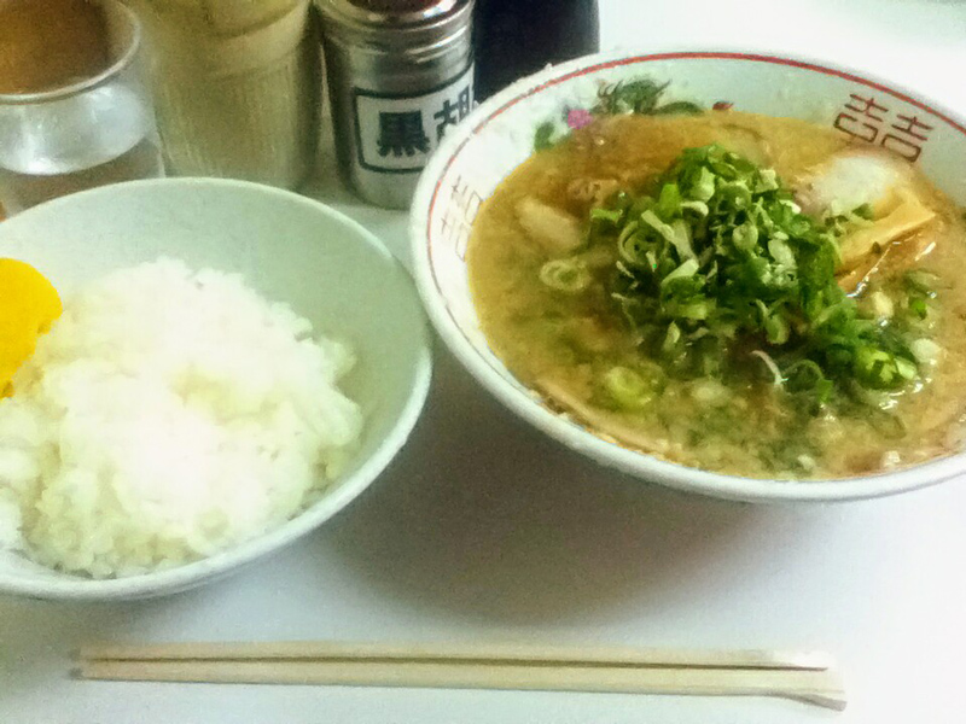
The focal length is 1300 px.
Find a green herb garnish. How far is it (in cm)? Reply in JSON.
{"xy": [743, 279], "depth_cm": 38.7}
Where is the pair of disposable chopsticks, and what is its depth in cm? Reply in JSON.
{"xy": [478, 671], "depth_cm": 35.1}
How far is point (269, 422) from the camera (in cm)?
37.9
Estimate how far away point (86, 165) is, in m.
0.456
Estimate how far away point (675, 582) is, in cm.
37.3
